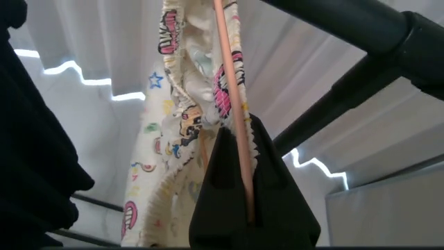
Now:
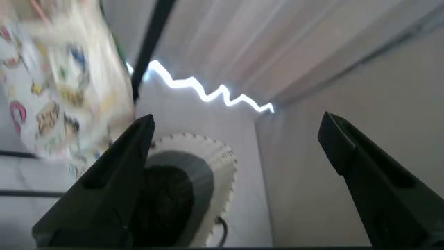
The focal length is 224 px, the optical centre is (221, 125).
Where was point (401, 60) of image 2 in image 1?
out of view
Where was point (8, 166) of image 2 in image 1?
[98, 215]
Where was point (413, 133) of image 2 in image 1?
out of view
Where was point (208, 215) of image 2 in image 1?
out of view
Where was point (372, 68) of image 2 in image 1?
out of view
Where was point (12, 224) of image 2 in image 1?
out of view
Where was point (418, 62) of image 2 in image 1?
out of view
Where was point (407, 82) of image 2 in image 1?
out of view
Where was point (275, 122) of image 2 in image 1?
[349, 194]
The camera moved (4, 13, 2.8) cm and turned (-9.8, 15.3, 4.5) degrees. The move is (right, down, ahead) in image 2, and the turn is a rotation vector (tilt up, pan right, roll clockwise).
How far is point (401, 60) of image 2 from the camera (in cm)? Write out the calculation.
Match in image 1: out of view, so can't triangulate
Depth by eye ≈ 92.7 cm
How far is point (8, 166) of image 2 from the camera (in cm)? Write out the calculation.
Match in image 1: (98, 215)
Lens distortion: too large to triangulate
Depth by eye ≈ 80.4 cm
